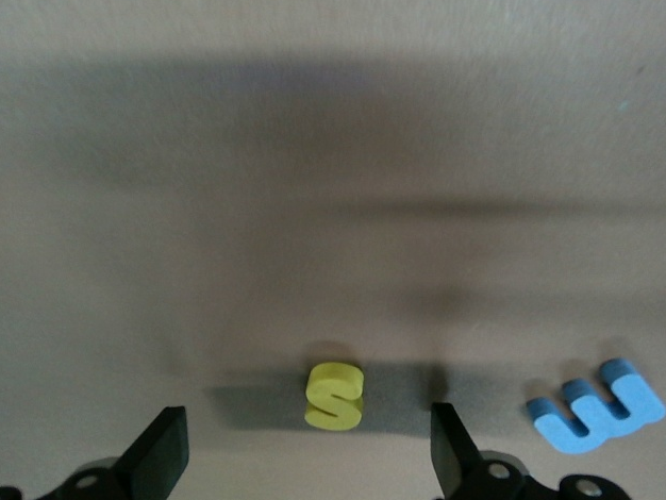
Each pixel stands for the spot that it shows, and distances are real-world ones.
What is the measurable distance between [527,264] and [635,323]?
4.0cm

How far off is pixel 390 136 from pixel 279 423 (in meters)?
0.113

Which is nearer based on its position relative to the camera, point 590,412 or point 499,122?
point 499,122

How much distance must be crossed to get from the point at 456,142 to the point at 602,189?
4.0 centimetres

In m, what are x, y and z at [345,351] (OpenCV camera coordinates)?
(0.004, 0.034, 0.137)

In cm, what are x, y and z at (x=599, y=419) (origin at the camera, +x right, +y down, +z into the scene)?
(8.6, 5.5, 13.0)

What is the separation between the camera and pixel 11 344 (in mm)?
151

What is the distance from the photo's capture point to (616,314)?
0.396 ft

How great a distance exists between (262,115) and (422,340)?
0.083 metres

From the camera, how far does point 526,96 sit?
9.8cm

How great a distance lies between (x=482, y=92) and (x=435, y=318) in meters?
0.066

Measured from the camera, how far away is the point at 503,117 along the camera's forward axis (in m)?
0.101

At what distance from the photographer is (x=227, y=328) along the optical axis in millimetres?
137

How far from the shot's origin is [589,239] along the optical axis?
0.367ft

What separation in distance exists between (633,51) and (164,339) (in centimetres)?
15.5

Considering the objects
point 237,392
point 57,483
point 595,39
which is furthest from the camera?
point 57,483

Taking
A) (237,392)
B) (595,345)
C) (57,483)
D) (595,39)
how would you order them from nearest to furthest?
(595,39) → (595,345) → (237,392) → (57,483)

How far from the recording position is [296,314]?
13.2cm

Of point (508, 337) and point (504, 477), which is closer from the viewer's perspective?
point (504, 477)

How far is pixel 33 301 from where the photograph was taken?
14.1 cm

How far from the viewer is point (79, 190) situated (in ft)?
0.396

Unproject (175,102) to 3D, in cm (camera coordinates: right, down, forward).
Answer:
(-4.1, -3.8, 10.7)

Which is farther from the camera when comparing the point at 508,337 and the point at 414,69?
the point at 508,337
